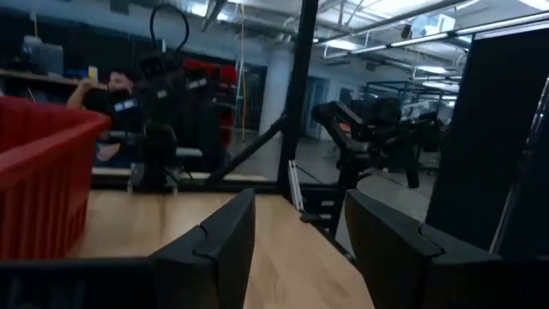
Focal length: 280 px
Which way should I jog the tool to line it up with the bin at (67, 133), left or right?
left
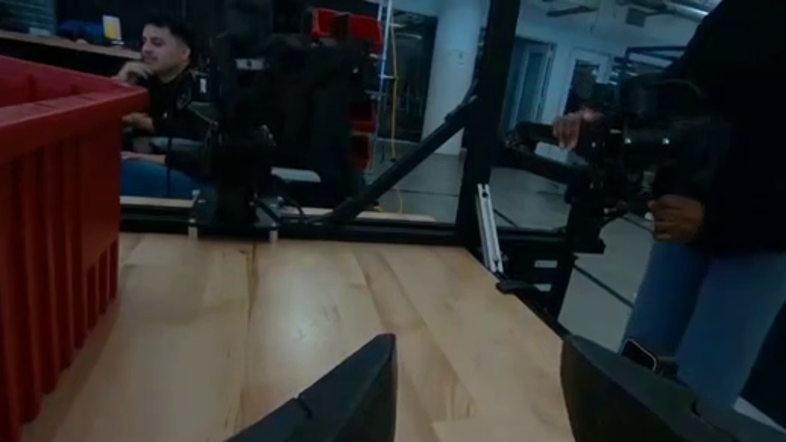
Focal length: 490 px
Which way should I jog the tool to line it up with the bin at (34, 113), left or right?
left
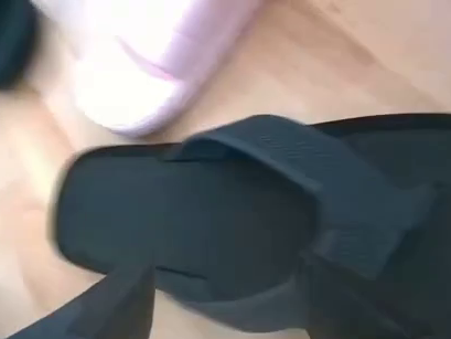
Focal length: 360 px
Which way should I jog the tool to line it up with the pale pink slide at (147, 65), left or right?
left
